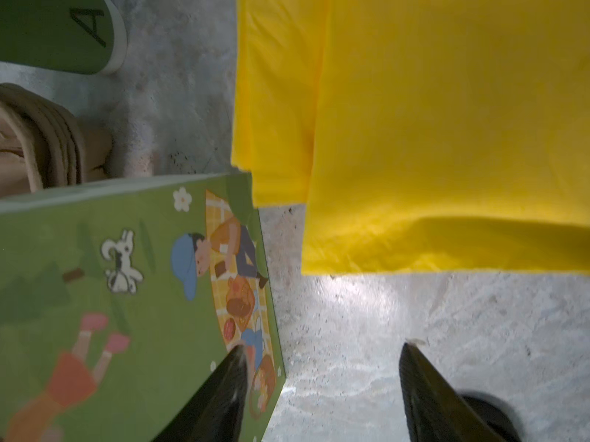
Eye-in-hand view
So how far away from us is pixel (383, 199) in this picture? approx. 131 millimeters
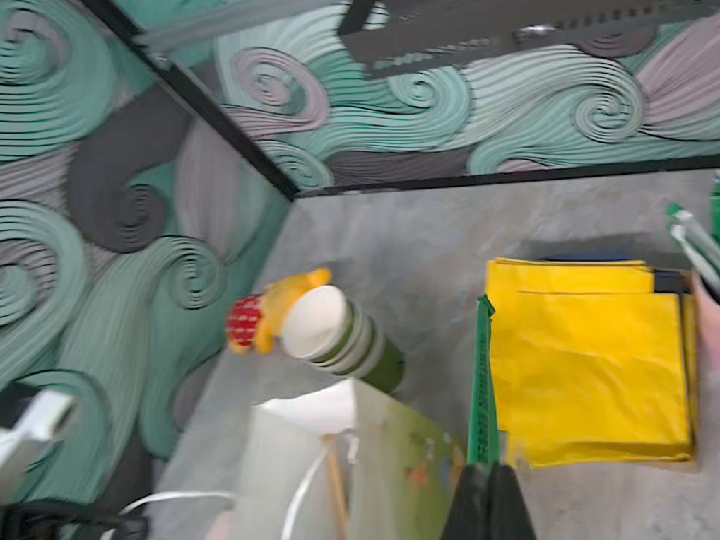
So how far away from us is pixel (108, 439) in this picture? approx. 928 millimeters
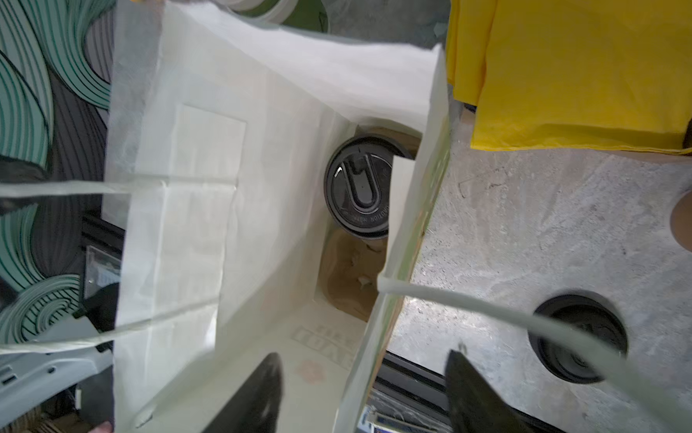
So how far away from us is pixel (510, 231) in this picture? approx. 303 millimeters
